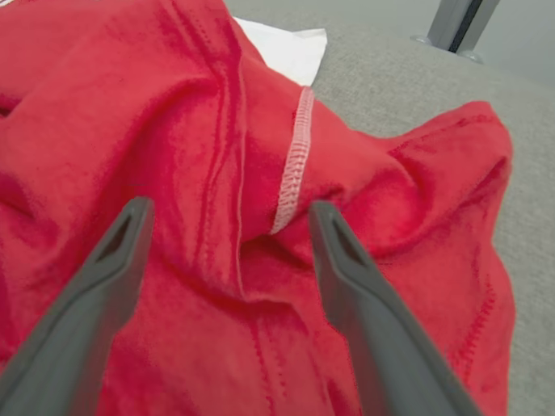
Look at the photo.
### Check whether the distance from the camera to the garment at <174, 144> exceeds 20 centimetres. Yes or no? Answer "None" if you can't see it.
No.

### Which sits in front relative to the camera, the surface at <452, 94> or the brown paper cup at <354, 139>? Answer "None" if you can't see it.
None

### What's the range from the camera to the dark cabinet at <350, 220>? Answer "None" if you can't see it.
None

